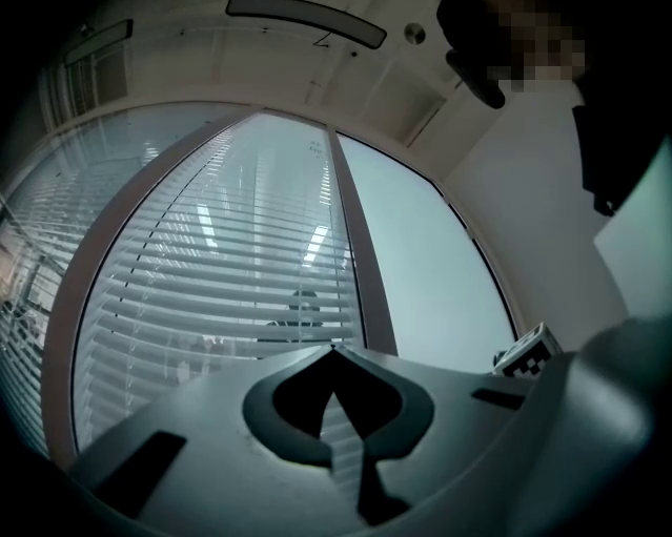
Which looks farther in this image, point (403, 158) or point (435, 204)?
point (403, 158)

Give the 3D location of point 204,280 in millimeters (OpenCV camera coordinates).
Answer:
(-168, 15, 168)

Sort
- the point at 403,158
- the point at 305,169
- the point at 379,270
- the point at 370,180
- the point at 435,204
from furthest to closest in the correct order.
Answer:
the point at 403,158
the point at 435,204
the point at 370,180
the point at 305,169
the point at 379,270

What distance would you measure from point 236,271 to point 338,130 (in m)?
1.059

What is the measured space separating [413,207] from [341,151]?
0.372 m

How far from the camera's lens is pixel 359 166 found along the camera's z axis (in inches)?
22.74

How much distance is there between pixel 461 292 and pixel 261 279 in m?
0.548

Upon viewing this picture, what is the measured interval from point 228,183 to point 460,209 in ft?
4.382

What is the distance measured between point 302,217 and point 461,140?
202.2 cm

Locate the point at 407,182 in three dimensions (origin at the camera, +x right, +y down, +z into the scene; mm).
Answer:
(392, -472, 760)

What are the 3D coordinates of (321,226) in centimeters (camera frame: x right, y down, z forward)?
(-2.8, -8.1, 29.6)

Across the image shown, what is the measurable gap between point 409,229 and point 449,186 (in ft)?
4.201

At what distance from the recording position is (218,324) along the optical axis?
0.153m

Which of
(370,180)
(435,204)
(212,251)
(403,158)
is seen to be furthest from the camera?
(403,158)

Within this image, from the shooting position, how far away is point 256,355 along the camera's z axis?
153mm

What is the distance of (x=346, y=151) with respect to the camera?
0.632 m

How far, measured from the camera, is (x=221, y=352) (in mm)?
144

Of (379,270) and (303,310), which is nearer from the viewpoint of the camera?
(303,310)

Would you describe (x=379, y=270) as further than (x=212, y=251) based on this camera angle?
Yes

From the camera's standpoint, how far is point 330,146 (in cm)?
55.4

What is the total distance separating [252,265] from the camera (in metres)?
0.204

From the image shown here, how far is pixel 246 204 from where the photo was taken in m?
0.254

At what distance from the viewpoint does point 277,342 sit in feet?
0.549
